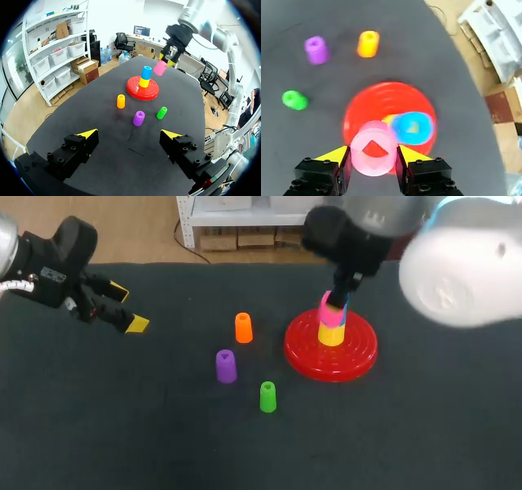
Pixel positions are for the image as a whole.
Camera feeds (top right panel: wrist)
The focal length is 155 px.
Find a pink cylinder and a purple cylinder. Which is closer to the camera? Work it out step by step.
Pink cylinder: pixel (373, 167), depth: about 11.3 cm
Purple cylinder: pixel (316, 49), depth: about 24.3 cm
Depths: 11.3 < 24.3
Answer: pink cylinder
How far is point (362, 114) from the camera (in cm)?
26.4
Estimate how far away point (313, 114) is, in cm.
26.7
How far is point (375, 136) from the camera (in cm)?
11.4
